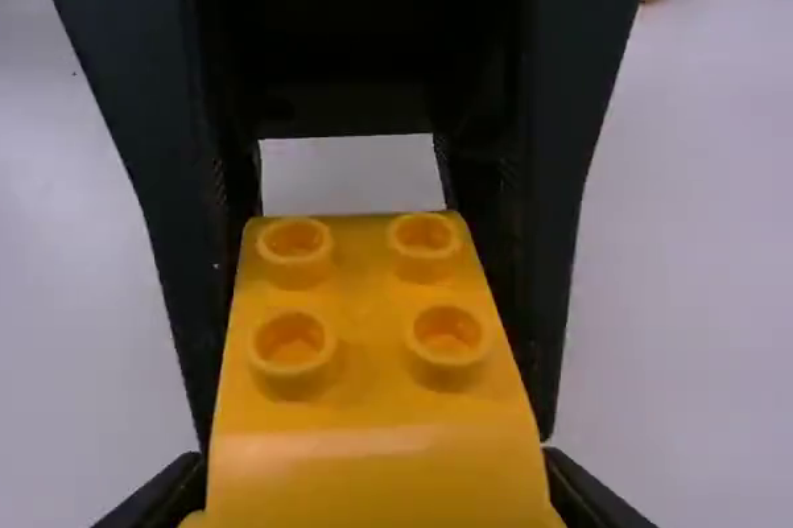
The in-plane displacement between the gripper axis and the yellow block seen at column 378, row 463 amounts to 0.0 cm right and 3.1 cm up.
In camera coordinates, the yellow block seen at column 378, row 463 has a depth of 5.7 cm.
